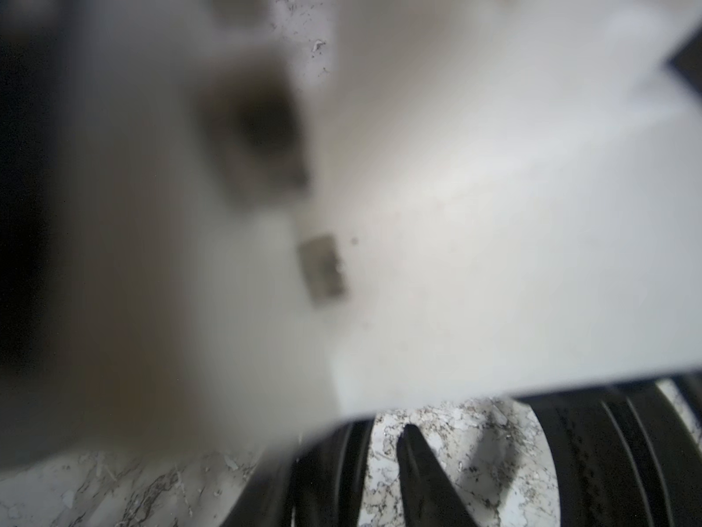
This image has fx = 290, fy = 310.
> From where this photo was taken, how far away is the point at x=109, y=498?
I'd estimate 14.4 cm.
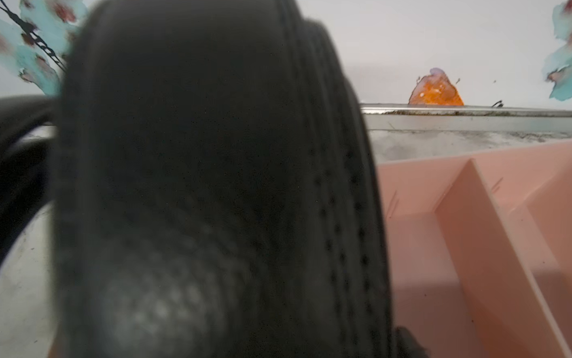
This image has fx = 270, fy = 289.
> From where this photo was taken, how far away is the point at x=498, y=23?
I'd estimate 21.5 cm.
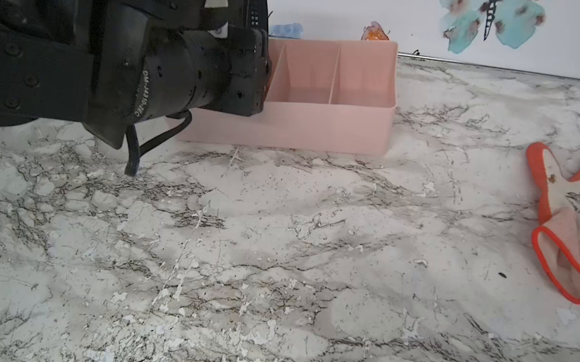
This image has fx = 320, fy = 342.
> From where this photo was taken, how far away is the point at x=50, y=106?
I'd estimate 15.4 cm.
